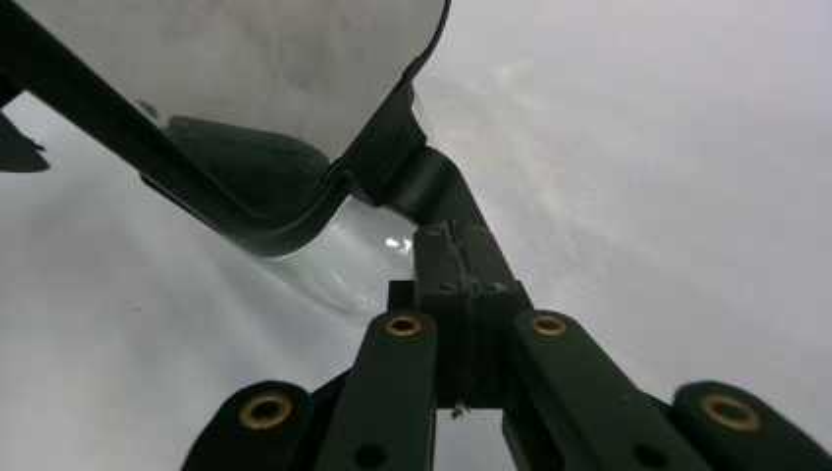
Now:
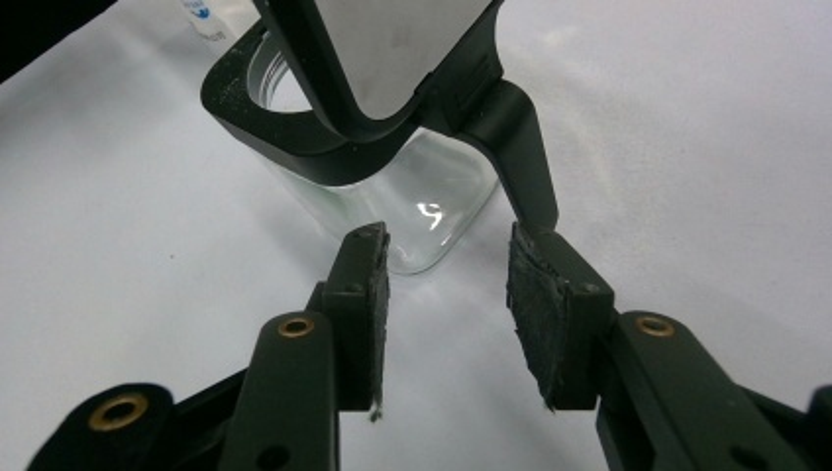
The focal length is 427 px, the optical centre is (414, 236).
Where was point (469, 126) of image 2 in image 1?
[393, 197]
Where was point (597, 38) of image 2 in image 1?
[546, 71]
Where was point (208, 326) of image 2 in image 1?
[172, 384]
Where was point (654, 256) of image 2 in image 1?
[605, 296]
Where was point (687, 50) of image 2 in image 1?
[632, 81]
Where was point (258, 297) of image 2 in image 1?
[220, 351]
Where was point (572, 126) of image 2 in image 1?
[523, 163]
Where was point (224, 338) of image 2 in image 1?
[187, 396]
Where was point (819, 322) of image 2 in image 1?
[763, 360]
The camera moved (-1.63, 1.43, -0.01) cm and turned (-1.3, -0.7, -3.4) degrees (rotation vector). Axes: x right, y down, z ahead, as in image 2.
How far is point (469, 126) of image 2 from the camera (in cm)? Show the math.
In image 1: (393, 197)
Lens distortion: small
Corrected for the turn = (393, 197) rotated by (1.3, 0.7, 3.4) degrees = (401, 186)
Parallax in x = 401 - 469 = -68 px
Pixels from centre = 401 - 414 = -13 px
Depth = (focal length * move right - pixels from centre * move ahead) / parallax = (427 * (-1.63) - (-13) * (-0.01)) / (-68) = (-696.01 - 0.13) / (-68) = -696.14 / (-68) = 10.2 cm
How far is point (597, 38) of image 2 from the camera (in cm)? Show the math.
In image 1: (546, 71)
Lens distortion: small
Corrected for the turn = (546, 71) rotated by (1.3, 0.7, 3.4) degrees = (563, 67)
Parallax in x = 563 - 597 = -34 px
Pixels from centre = 563 - 414 = 149 px
Depth = (focal length * move right - pixels from centre * move ahead) / parallax = (427 * (-1.63) - 149 * (-0.01)) / (-34) = (-696.01 - (-1.49)) / (-34) = -694.52 / (-34) = 20.4 cm
